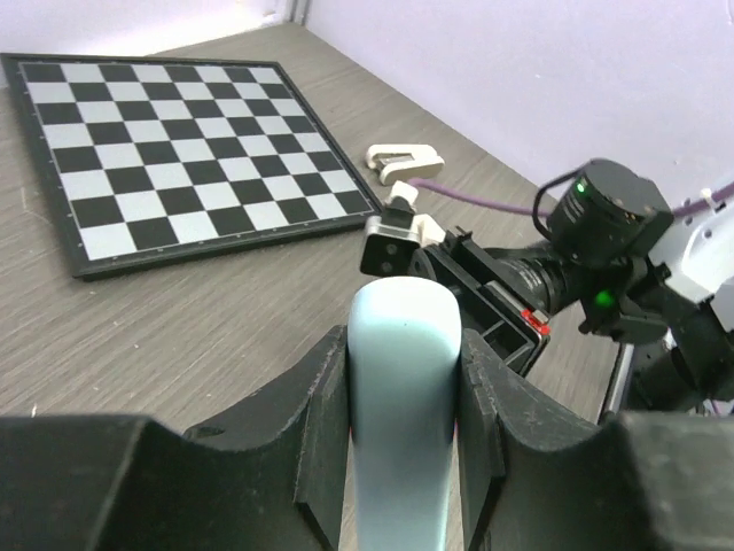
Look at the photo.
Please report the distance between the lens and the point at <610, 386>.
roughly 0.536m
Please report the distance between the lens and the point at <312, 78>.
roughly 0.762m
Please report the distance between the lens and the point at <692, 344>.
roughly 0.457m
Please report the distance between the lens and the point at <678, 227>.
roughly 0.339m
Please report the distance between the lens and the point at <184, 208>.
roughly 0.487m
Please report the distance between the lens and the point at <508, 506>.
roughly 0.066m
